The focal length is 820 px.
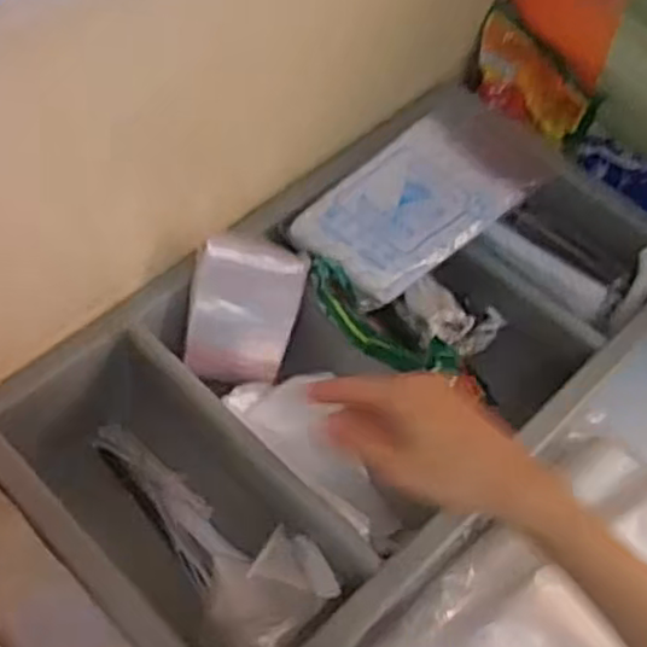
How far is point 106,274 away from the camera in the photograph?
1.859ft

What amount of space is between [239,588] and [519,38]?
0.52 metres

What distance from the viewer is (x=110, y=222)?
54.5 centimetres

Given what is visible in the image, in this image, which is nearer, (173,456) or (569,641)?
(569,641)

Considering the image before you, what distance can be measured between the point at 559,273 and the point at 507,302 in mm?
51

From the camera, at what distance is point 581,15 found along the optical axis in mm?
692

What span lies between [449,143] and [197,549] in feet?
1.20

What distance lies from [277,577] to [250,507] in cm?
6.4

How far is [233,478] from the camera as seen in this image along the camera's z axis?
56.5 cm

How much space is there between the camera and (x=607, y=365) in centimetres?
58.1

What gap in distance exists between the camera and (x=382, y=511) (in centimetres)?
57.6

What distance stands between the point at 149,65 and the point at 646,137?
1.424ft

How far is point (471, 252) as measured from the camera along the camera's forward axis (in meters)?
0.64

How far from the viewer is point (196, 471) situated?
589 millimetres

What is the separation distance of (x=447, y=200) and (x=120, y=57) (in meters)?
0.26

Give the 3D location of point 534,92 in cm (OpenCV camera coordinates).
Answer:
(18.7, -20.3, 71.7)

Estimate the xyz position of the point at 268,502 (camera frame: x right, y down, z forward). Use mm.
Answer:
(-36, 121, 547)

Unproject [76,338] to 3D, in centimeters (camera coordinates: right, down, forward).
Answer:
(-17.0, 1.1, 57.6)

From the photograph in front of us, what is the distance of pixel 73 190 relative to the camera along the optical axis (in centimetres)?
50.9
